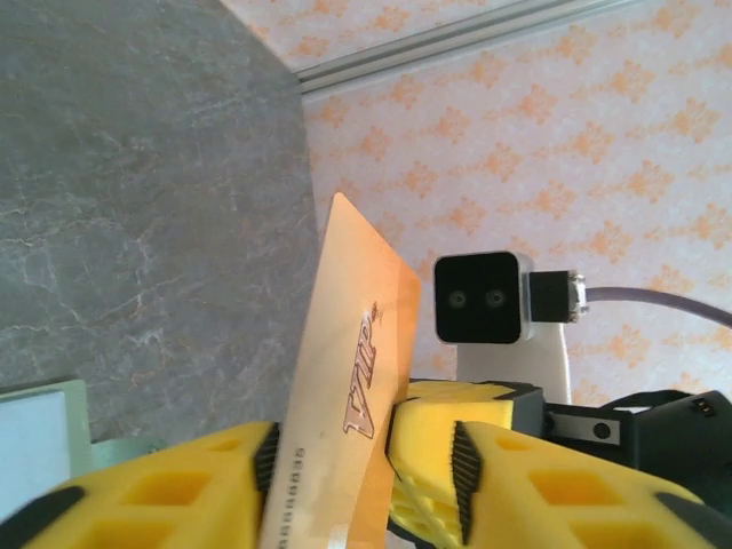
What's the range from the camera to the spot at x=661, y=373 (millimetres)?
567
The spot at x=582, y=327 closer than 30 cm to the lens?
no
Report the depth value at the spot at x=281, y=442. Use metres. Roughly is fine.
0.08
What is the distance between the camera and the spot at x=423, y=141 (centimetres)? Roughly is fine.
70
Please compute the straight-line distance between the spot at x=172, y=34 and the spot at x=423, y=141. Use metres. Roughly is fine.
0.39
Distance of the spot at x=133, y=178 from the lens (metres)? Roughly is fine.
0.35
